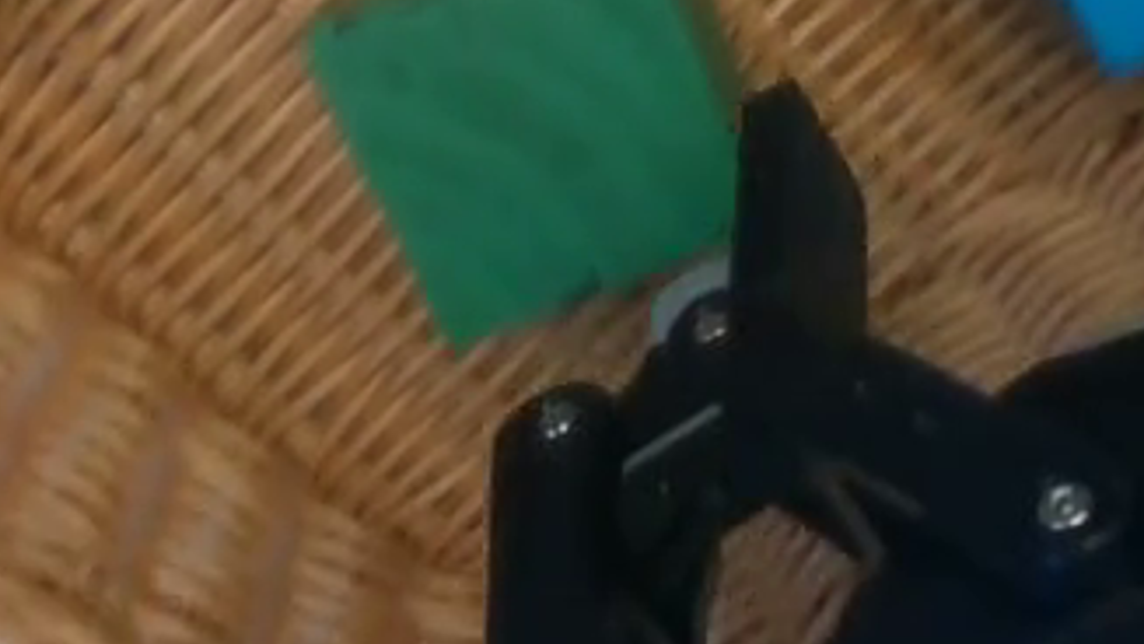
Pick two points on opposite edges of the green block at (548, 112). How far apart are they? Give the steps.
Real size ≈ 5.2 cm
Edge pixels: (371, 187), (723, 39)
Size in pixels = √((723 − 371)² + (187 − 39)²) = 382 px
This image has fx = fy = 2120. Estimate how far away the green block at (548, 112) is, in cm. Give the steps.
Distance = focal length × real size ÷ size in pixels = 2120 × 5.2 ÷ 382 = 28.9 cm
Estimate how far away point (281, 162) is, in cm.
34.1
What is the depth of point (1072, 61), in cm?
34.0
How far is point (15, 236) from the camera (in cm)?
34.5
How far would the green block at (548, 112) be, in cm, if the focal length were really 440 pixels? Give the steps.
Distance = focal length × real size ÷ size in pixels = 440 × 5.2 ÷ 382 = 6.0 cm
